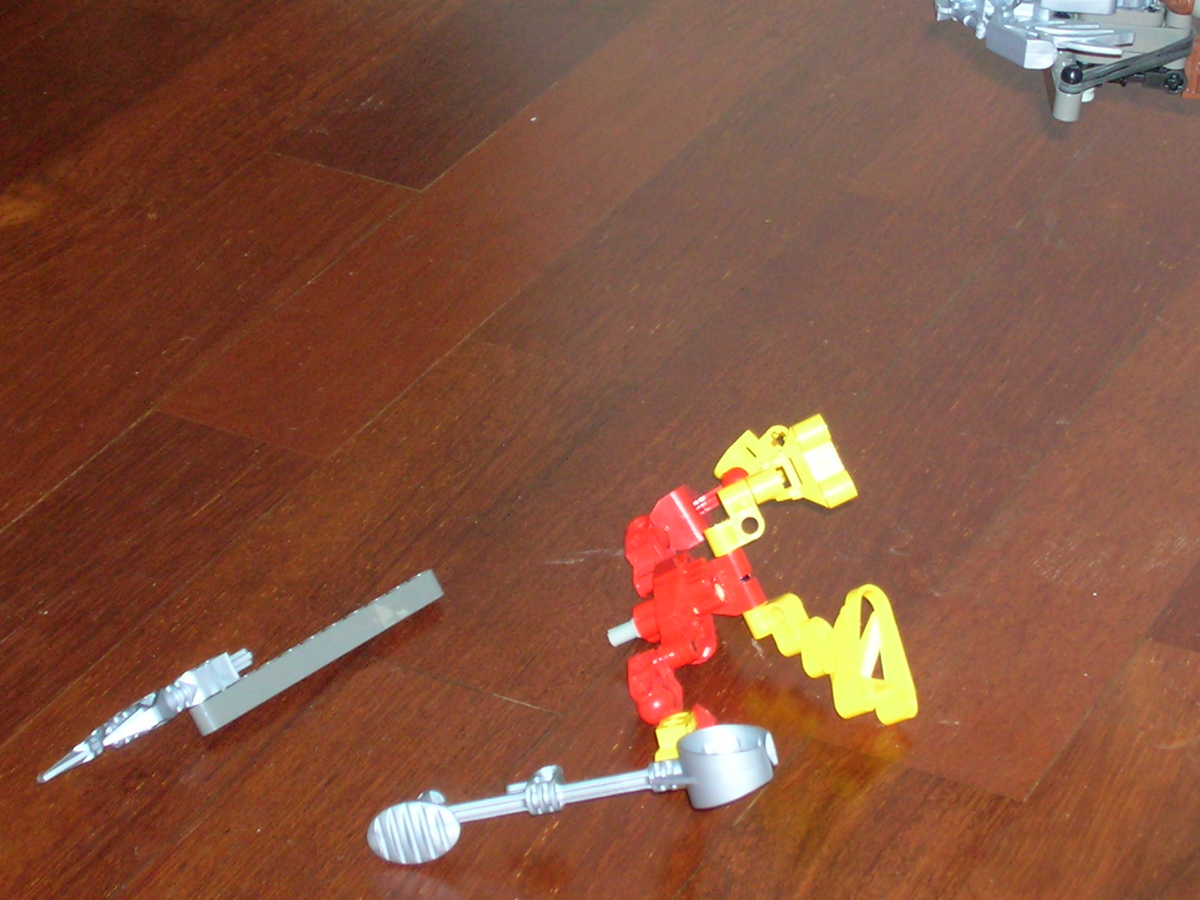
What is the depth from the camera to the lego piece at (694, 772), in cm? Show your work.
Edges: (369, 848), (777, 750)
Actual span across the view ≈ 10.6 cm
Span in the image = √((777 - 369)² + (848 - 750)²) = 420 px
Focal length ≈ 3840 px
Depth = focal length · actual span / span in the image = 3840 · 10.6 / 420 = 96.9 cm
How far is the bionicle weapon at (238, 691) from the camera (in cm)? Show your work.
Edges: (40, 781), (433, 573)
Actual span across the view ≈ 11.9 cm
Span in the image = √((433 - 40)² + (781 - 573)²) = 445 px
Depth = focal length · actual span / span in the image = 3840 · 11.9 / 445 = 102.7 cm
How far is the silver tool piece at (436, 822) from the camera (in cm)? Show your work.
Edges: (371, 846), (776, 750)
Actual span across the view ≈ 10.6 cm
Span in the image = √((776 - 371)² + (846 - 750)²) = 416 px
Depth = focal length · actual span / span in the image = 3840 · 10.6 / 416 = 97.8 cm
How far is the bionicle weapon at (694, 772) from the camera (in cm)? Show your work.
Edges: (370, 846), (777, 751)
Actual span across the view ≈ 10.6 cm
Span in the image = √((777 - 370)² + (846 - 751)²) = 418 px
Depth = focal length · actual span / span in the image = 3840 · 10.6 / 418 = 97.4 cm
